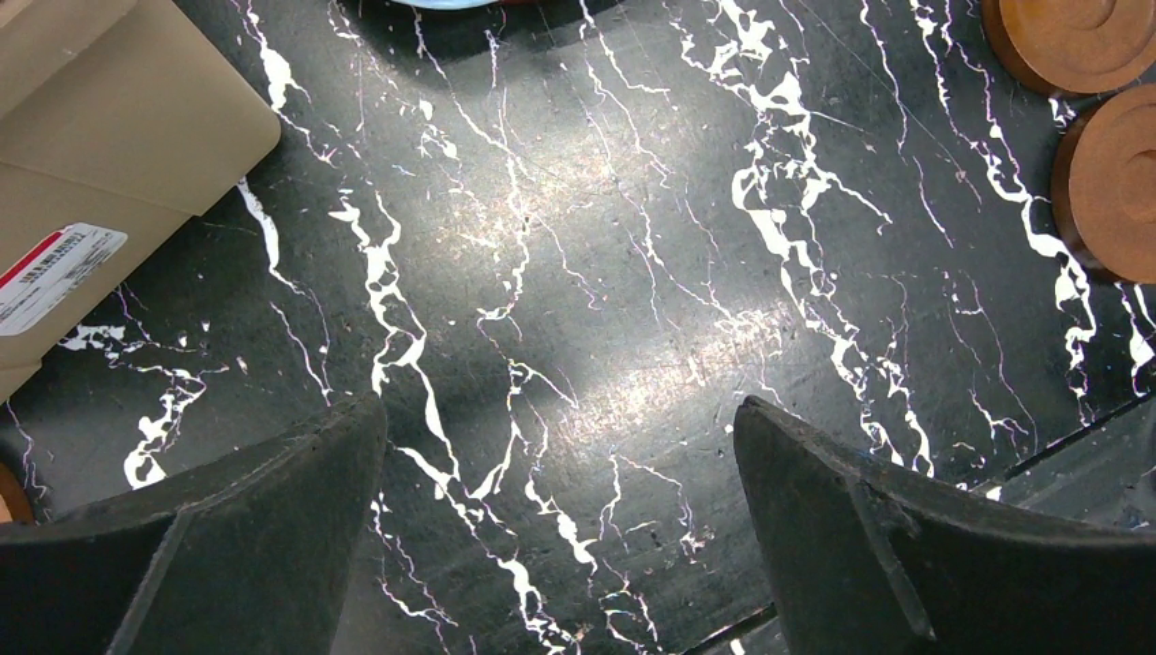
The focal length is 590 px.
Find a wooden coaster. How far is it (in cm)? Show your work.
Pixel: (1106, 157)
Edge pixels: (1103, 104), (1103, 272)
Apparent size = 272 − 104 = 168 px
True size ≈ 9.1 cm
Depth = focal length × true size ÷ apparent size = 590 × 9.1 ÷ 168 = 32.0 cm
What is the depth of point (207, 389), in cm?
27.1
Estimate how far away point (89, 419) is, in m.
0.265
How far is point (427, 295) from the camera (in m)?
0.283
